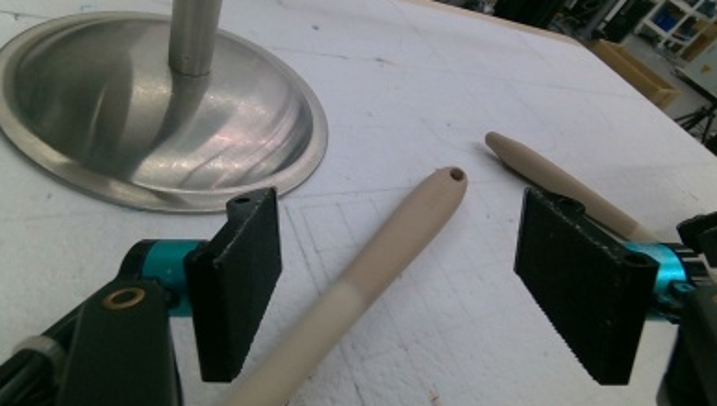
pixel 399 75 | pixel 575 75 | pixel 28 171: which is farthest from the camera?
pixel 575 75

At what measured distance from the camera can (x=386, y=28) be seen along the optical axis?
355 millimetres

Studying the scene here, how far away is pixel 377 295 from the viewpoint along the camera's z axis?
0.153 m

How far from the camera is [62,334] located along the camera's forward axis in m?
0.063

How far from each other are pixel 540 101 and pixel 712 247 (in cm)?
19.1

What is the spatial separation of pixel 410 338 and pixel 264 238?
0.290ft

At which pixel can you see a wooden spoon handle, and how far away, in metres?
(367, 273), 0.154 metres

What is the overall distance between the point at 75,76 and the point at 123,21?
5.2 cm

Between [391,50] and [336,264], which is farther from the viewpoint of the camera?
[391,50]

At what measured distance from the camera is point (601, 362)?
0.241ft

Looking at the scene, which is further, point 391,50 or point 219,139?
point 391,50

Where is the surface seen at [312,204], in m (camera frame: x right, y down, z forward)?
(-0.021, 0.001, 0.183)

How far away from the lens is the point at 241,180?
6.74 inches

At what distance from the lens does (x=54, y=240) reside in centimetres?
13.0

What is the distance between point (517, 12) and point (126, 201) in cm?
186.1

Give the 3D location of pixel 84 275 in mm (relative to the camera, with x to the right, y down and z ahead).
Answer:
(-87, 23, 127)

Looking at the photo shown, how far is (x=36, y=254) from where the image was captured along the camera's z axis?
125mm

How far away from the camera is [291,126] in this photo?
20.5 centimetres
